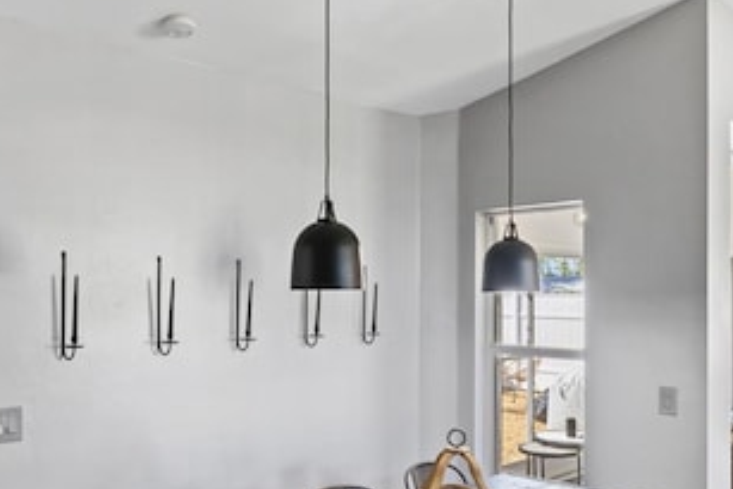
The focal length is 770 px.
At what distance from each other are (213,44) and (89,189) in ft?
2.58

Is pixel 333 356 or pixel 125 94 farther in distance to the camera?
pixel 333 356

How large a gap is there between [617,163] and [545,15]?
2.59ft

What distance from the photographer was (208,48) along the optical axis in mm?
3242

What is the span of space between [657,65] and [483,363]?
68.2 inches

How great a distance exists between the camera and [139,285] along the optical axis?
311cm

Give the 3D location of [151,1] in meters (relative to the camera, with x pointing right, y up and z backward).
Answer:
(-0.78, 0.88, -2.82)

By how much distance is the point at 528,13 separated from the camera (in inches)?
133

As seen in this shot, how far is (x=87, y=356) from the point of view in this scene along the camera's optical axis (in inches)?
115

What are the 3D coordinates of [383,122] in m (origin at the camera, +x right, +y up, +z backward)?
(0.08, 0.66, -4.29)

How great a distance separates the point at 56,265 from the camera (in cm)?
287

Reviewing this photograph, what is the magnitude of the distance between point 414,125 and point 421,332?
3.89 ft

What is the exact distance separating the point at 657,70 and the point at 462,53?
0.87 meters

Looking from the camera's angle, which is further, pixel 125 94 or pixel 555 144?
pixel 555 144

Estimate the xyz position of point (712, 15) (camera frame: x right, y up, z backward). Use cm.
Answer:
(147, 97, -347)

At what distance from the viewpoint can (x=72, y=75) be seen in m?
2.98

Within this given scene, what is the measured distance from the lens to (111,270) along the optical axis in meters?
3.03

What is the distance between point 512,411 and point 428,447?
1.70ft

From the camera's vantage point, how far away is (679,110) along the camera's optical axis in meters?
3.51

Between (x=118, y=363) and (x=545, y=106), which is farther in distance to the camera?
(x=545, y=106)

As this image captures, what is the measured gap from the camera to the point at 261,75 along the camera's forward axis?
3587 millimetres
